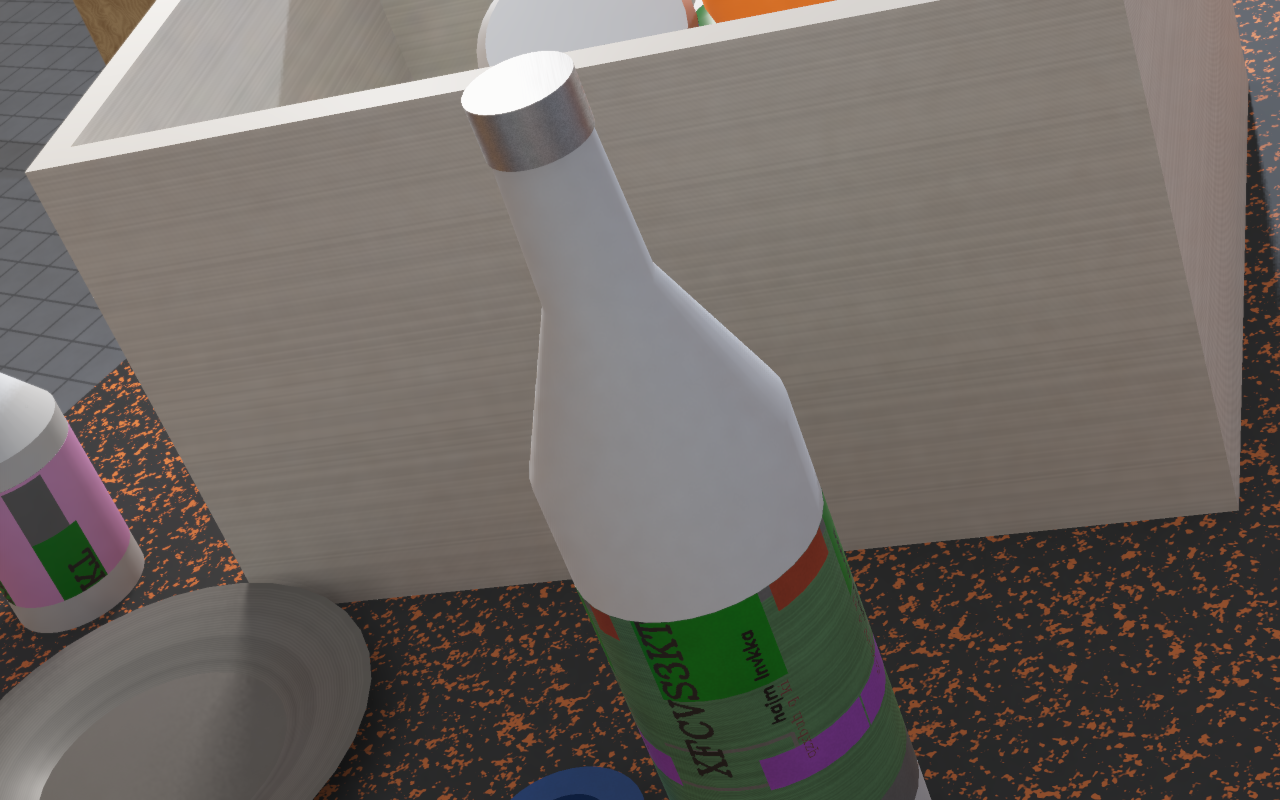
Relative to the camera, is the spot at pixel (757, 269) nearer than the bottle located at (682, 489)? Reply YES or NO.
NO
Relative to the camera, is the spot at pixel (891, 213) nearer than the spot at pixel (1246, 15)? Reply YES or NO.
YES
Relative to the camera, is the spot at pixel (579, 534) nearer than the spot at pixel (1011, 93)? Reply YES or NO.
YES
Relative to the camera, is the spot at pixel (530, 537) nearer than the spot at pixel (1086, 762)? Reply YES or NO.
NO
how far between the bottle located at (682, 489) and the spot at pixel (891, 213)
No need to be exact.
20 centimetres
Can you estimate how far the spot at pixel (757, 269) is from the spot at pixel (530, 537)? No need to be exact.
17 centimetres
